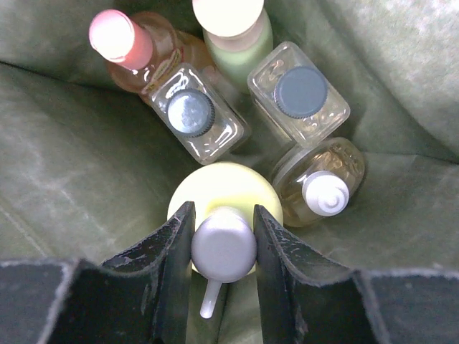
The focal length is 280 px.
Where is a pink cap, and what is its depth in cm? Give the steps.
Pixel: (123, 43)
Opposite edges: (106, 59), (134, 23)
Apparent size = sqrt((134 - 106)^2 + (59 - 23)^2) = 46 px
Physical size ≈ 2.9 cm
Distance = focal length * physical size / apparent size = 280 * 2.9 / 46 = 17.7 cm
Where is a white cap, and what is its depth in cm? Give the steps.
Pixel: (325, 193)
Opposite edges: (308, 176), (342, 210)
Apparent size = sqrt((342 - 308)^2 + (210 - 176)^2) = 48 px
Physical size ≈ 3.4 cm
Distance = focal length * physical size / apparent size = 280 * 3.4 / 48 = 19.8 cm
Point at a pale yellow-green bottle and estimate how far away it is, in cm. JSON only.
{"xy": [225, 190], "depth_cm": 16.3}
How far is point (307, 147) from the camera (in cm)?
21.4
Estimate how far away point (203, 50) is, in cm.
25.6
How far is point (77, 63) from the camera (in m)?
0.235
